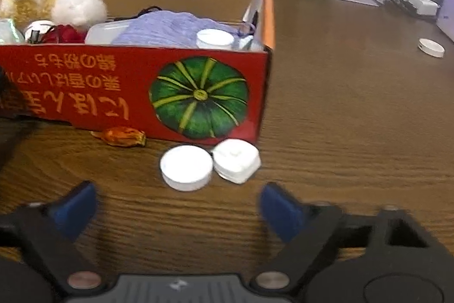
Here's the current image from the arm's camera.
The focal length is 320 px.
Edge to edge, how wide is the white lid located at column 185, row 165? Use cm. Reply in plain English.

3.1 cm, roughly.

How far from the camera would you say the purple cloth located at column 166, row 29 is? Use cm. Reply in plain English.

It's roughly 26.3 cm from the lens.

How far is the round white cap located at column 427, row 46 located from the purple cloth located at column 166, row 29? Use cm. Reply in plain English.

Just about 34.9 cm.

